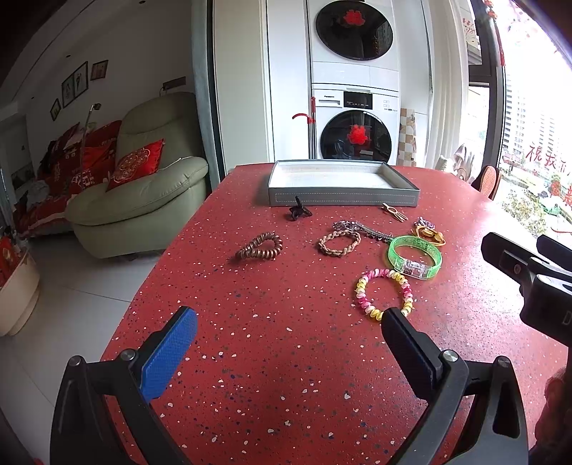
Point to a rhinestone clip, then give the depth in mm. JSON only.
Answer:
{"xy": [361, 229], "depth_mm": 307}

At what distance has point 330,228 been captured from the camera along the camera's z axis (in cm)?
32.6

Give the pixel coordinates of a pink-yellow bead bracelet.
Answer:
(384, 293)

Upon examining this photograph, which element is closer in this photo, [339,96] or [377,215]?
[377,215]

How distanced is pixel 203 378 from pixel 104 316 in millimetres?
1142

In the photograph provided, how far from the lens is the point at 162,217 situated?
955 mm

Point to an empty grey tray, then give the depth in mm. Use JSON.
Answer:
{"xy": [343, 199], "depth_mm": 380}

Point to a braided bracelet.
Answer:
(339, 243)

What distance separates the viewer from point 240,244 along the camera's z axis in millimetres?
305

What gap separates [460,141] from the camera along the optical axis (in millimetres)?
913

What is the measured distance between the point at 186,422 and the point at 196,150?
4.866 feet

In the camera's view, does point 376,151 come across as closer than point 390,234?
No

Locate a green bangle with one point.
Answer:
(415, 256)

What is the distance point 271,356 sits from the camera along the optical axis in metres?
0.167

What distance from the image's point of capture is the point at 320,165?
547mm

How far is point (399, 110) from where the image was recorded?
1.143 m

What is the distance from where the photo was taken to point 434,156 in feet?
3.780

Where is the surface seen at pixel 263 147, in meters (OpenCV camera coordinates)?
(-0.137, -0.526, 1.107)

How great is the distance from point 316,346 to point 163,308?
0.170m

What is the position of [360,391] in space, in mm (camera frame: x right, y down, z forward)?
(55, 111, 135)

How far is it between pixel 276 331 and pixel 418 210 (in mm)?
349

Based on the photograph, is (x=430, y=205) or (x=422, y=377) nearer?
(x=422, y=377)

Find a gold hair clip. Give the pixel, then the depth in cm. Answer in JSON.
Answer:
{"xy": [394, 212], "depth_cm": 35.2}
